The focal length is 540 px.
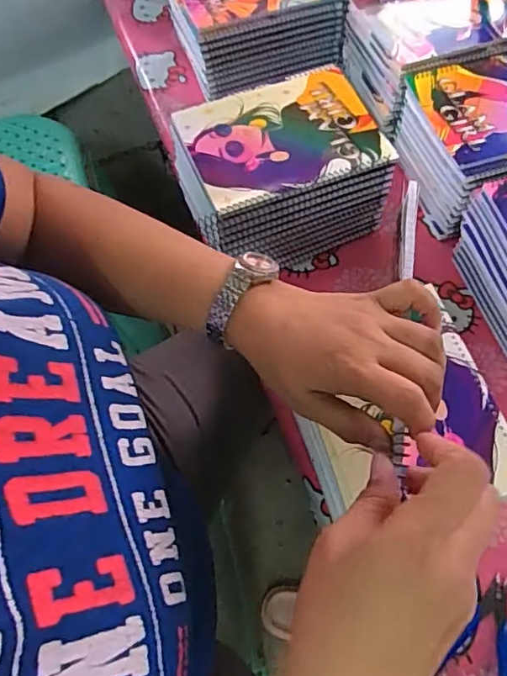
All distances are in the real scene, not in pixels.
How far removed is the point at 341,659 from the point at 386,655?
19mm

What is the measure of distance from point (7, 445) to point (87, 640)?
92 millimetres

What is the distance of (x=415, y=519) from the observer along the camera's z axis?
236 mm

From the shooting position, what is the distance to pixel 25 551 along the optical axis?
24.5 cm

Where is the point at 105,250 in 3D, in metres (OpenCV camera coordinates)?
(-0.097, -0.062, 0.380)

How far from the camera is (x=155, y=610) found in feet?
0.898

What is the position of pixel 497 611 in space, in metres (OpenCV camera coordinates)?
(0.220, 0.239, 0.468)

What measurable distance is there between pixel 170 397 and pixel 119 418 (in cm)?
27.9

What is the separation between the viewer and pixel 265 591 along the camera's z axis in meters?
1.109

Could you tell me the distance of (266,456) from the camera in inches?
50.60

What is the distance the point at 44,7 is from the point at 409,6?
646mm

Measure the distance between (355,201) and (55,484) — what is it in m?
0.429

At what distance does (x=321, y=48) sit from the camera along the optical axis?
2.379 ft

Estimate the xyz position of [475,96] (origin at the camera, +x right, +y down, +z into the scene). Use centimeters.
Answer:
(26.1, -28.1, 58.1)

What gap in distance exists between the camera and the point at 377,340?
0.307 metres

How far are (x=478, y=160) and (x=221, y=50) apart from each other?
0.359 meters

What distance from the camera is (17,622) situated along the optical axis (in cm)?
22.5

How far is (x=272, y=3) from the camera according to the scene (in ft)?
2.156
